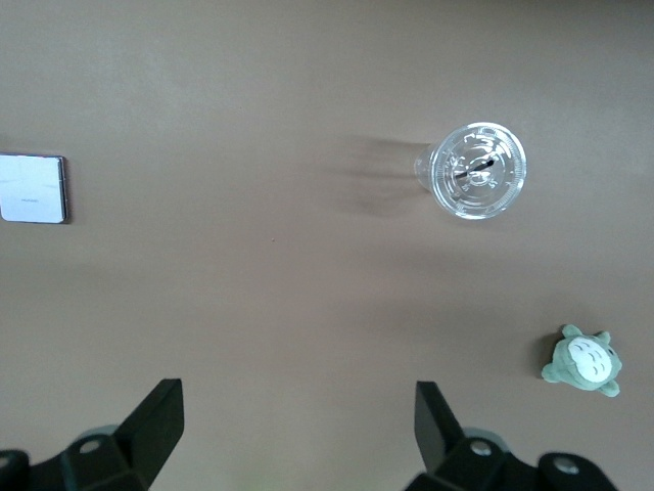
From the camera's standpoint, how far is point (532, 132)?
0.534 metres

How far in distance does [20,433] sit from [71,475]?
0.681 m

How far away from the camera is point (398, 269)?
567 millimetres

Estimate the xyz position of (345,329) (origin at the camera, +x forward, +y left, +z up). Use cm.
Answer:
(58.4, -2.4, -12.2)

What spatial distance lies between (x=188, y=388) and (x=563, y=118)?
65.9 cm

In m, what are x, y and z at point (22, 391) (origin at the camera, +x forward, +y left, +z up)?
(0.579, 0.453, -0.213)

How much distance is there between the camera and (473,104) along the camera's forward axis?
1.713 ft

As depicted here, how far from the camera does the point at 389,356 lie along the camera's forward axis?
1.962 feet

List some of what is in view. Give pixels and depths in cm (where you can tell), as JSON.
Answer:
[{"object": "phone", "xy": [34, 187], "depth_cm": 49.8}, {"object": "small green plush", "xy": [584, 361], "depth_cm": 54.9}, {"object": "clear plastic cup", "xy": [479, 172]}]

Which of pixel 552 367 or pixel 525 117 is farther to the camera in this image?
pixel 552 367

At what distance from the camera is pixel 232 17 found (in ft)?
1.586

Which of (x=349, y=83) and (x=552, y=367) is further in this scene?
(x=552, y=367)

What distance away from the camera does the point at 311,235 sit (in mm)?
549

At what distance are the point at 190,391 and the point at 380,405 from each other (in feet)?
0.958

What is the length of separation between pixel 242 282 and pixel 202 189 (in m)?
0.139

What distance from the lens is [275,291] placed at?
564mm

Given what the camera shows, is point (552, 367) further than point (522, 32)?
Yes

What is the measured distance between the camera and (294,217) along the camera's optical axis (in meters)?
0.543
